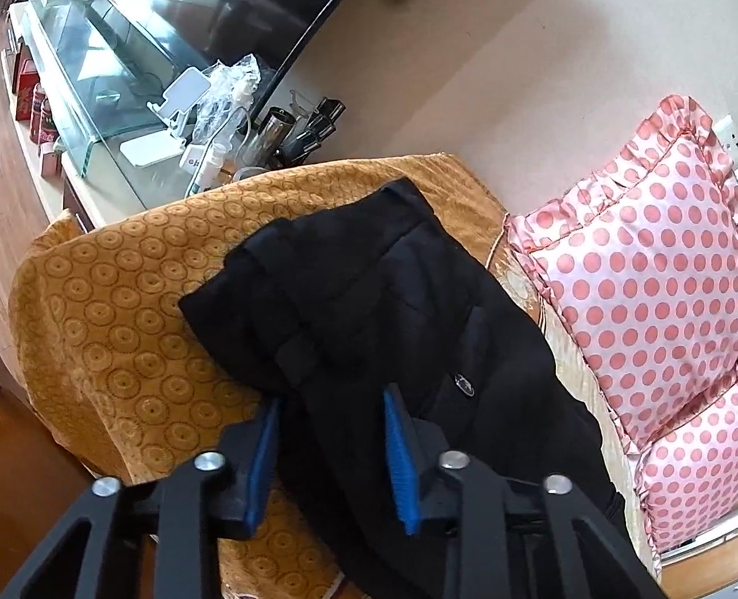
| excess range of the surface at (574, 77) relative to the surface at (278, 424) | 33 cm |
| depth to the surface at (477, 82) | 51 cm |
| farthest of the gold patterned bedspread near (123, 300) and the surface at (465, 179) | the surface at (465, 179) |
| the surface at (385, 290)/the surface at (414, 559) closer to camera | the surface at (414, 559) |
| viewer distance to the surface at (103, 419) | 9 cm |
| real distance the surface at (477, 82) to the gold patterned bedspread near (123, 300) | 62 cm |
